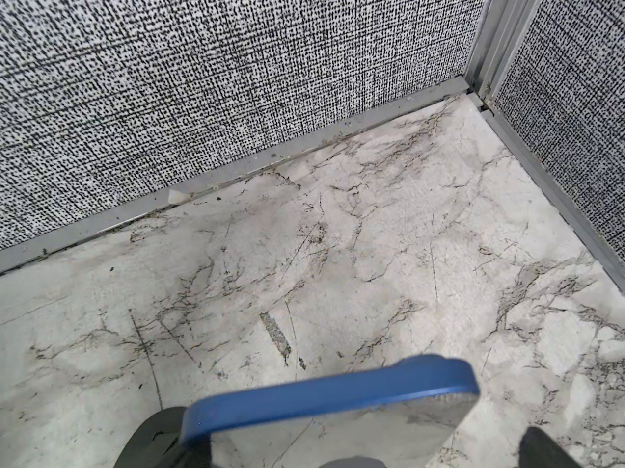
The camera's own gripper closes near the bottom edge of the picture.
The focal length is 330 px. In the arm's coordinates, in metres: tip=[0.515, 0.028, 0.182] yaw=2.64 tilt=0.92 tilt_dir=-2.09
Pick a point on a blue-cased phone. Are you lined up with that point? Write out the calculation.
Blue-cased phone: at (336, 394)
Where the gripper would land if lowered straight down: (356, 451)
Error right in the image ≈ -0.005 m
Error up in the image ≈ 0.011 m
Image right, in the arm's axes = (cos(yaw), sin(yaw)) = (cos(2.64), sin(2.64)) = (-0.877, 0.481)
Image up, in the arm's axes = (-sin(yaw), cos(yaw)) = (-0.481, -0.877)
Move = error right × image right + error up × image up = -0.005 × (-0.877, 0.481) + 0.011 × (-0.481, -0.877) = (-0.001, -0.012) m
New position = tip + move = (0.515, 0.028) + (-0.001, -0.012) = (0.514, 0.016) m
Length of the move = √((-0.001)² + (-0.012)²) = 0.012 m
Lined up (within 0.02 m)? 0.012 < 0.02, so yes
